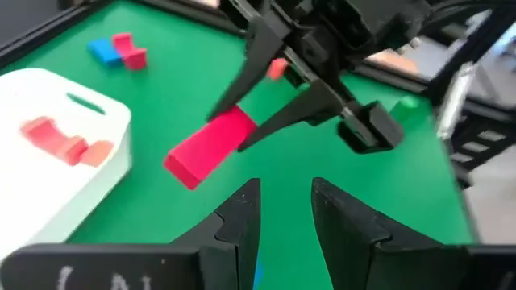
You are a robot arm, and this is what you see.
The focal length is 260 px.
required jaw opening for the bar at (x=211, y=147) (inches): 0.9
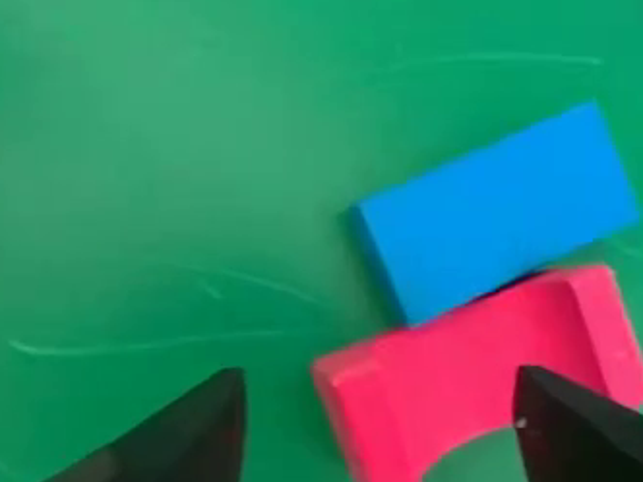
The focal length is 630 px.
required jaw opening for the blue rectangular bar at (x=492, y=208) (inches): 1.1
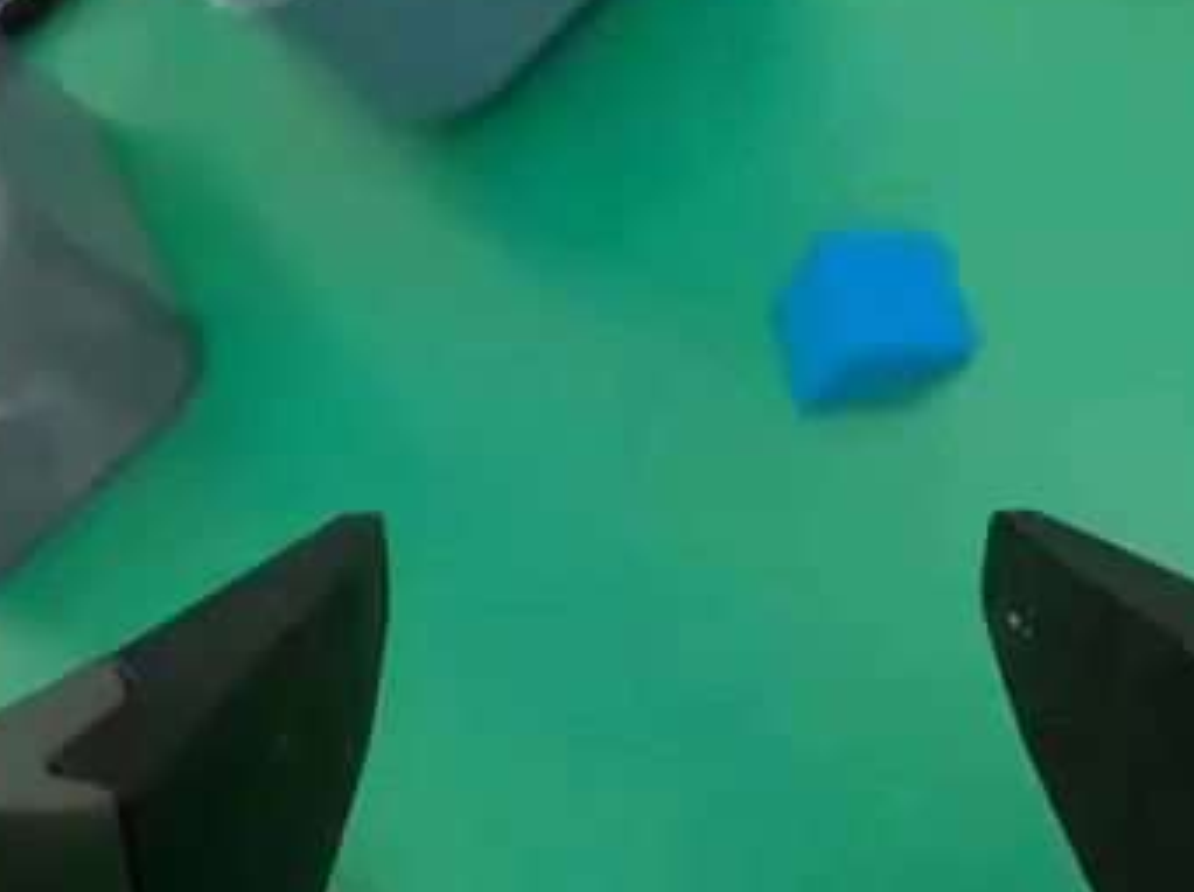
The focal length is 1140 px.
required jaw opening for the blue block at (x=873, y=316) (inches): 1.6
